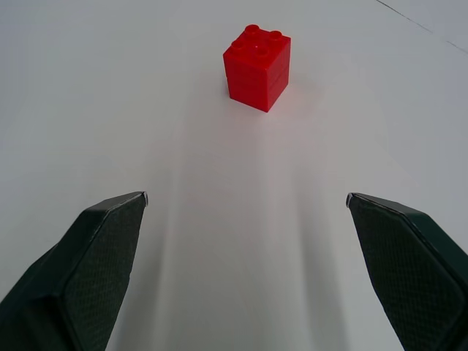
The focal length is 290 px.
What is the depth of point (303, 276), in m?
0.14
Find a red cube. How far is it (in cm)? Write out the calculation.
Location: (257, 66)
Endpoints: (242, 103), (270, 31)
Span in pixels = √((270 − 242)² + (103 − 31)²) = 77 px
True span ≈ 4.8 cm
Depth = focal length × true span / span in pixels = 290 × 4.8 / 77 = 18.1 cm
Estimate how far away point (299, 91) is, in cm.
20.5
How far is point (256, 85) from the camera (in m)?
0.18
